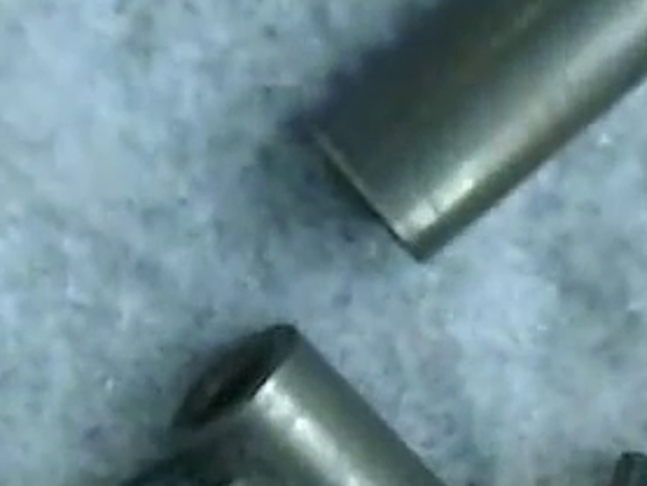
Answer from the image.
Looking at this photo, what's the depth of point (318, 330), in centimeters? 11.2 centimeters.
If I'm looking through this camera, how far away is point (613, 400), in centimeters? 11.8 centimeters.
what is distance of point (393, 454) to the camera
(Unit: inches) 4.0 inches.
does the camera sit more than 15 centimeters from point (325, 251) No.
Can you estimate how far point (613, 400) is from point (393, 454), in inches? 1.2 inches.
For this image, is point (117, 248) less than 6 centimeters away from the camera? No.
